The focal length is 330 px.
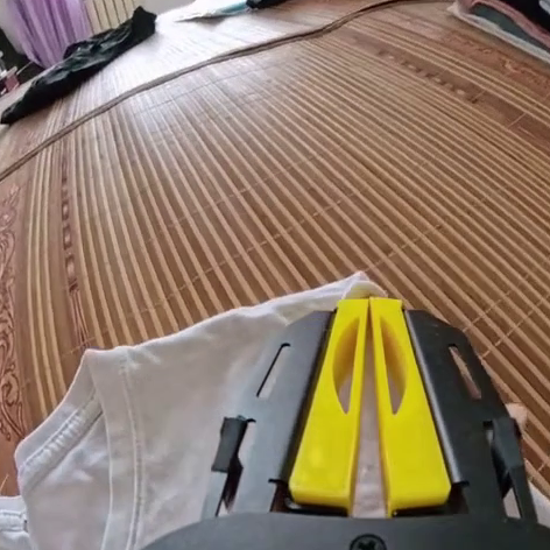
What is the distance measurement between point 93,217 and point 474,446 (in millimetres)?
368

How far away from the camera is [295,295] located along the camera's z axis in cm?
21.8

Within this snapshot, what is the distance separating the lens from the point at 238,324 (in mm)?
218

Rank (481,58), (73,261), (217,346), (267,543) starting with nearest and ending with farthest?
1. (267,543)
2. (217,346)
3. (73,261)
4. (481,58)

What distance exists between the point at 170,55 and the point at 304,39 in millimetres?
287

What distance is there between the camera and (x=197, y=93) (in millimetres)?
435

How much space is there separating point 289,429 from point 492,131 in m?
0.366

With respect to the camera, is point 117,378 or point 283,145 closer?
point 117,378

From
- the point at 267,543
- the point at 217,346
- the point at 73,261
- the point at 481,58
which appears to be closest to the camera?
the point at 267,543

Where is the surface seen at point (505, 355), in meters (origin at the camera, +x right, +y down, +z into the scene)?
(0.140, 0.049, 0.165)

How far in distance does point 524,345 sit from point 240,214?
23.6 cm

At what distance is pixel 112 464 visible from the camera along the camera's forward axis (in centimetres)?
18.7

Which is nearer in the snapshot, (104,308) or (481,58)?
(104,308)

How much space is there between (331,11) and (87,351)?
0.726m

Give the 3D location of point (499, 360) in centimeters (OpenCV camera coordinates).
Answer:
(13.4, 5.2, 16.4)

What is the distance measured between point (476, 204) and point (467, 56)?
1.083 feet

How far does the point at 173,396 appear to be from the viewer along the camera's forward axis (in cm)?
20.4

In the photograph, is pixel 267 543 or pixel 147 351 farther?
pixel 147 351

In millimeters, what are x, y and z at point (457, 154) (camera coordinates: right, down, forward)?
(167, -120, 272)

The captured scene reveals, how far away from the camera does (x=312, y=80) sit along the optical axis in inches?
15.62

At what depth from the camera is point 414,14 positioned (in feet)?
1.617

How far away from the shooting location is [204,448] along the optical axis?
181 millimetres

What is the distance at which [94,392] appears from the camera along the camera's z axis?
0.708 feet
